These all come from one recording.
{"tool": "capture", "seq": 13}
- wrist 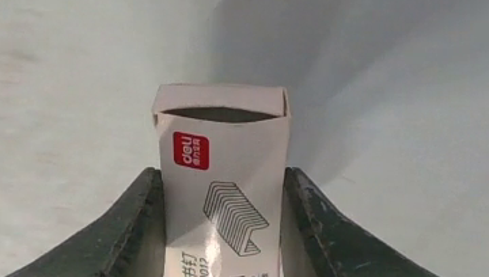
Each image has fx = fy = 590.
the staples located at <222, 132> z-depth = 12.8 centimetres
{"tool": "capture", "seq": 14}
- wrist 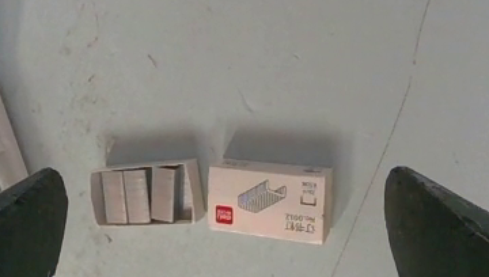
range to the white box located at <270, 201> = 26.2 centimetres
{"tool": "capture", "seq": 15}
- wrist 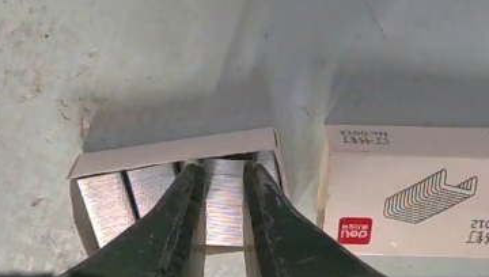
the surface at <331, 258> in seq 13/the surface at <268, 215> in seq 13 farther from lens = the surface at <268, 215> in seq 13
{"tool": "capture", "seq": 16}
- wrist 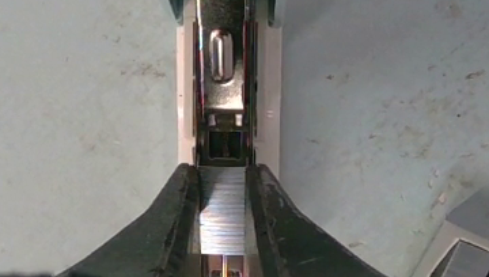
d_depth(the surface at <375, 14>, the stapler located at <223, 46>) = 3.8 centimetres
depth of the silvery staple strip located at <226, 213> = 15.2 centimetres
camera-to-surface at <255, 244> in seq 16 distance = 9.9 centimetres
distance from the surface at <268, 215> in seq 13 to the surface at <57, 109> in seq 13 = 6.6 centimetres
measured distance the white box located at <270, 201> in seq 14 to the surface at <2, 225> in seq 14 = 16.5 centimetres
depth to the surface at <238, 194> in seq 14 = 26.7 centimetres
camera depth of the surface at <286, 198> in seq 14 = 25.9 centimetres
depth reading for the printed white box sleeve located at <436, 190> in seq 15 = 14.7 centimetres
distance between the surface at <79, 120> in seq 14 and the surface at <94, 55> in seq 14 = 3.5 centimetres
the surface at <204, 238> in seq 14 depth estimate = 29.4 centimetres
